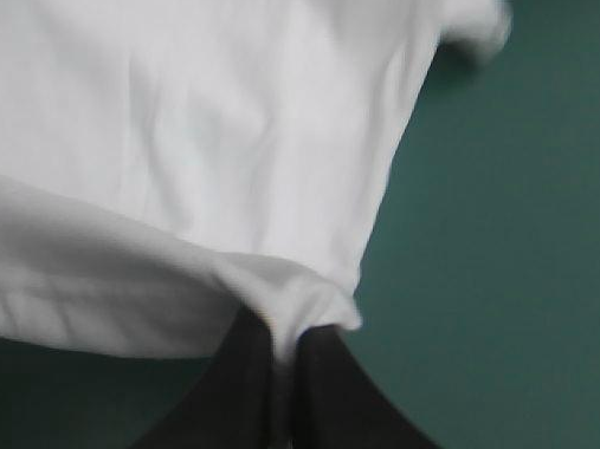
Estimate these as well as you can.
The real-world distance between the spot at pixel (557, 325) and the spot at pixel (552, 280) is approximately 2.5 cm.
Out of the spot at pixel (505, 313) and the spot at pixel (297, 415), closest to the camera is the spot at pixel (297, 415).
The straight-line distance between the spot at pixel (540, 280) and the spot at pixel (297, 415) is 28.0 cm.
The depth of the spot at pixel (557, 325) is 33.7 cm.
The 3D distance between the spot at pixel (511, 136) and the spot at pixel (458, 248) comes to 8.3 cm.
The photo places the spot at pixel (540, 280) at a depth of 34.3 cm.
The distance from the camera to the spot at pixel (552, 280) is 34.4 cm.
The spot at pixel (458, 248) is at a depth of 34.1 cm.
